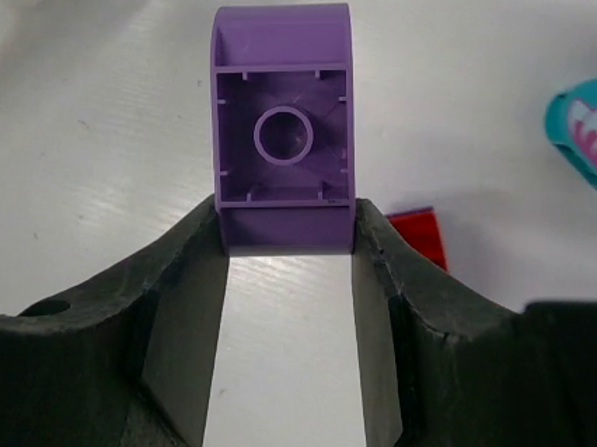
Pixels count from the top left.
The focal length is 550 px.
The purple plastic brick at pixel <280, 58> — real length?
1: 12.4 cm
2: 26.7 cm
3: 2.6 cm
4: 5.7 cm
4
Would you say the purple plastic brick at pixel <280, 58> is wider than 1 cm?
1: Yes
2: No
1
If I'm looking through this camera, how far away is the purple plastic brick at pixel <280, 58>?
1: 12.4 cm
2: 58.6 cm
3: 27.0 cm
1
